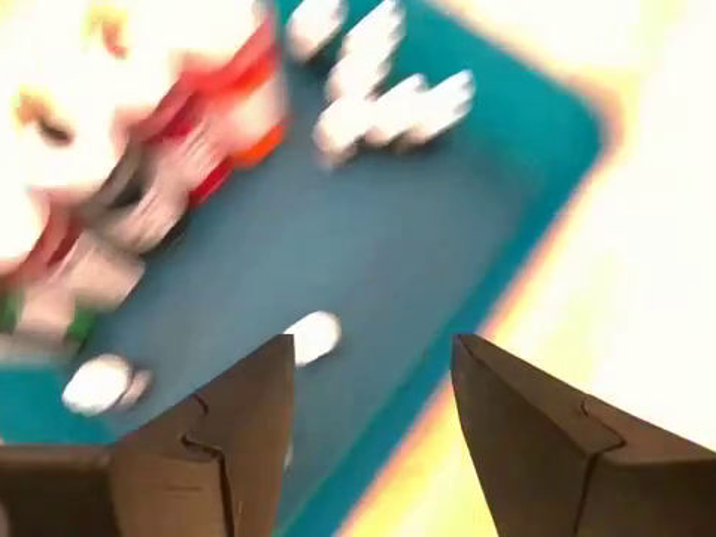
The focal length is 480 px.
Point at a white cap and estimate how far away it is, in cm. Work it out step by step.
Location: (394, 111)
Opposite edges: (366, 134), (425, 88)
Apparent size = √((425 − 366)² + (134 − 88)²) = 75 px
Actual size ≈ 3.7 cm
Distance = focal length × actual size ÷ apparent size = 480 × 3.7 ÷ 75 = 23.7 cm
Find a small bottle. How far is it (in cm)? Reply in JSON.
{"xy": [26, 245], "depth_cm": 15.6}
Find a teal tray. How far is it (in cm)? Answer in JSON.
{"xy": [387, 243], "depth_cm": 24.7}
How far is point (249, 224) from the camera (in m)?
0.248
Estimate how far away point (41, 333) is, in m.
0.197
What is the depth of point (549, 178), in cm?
24.8
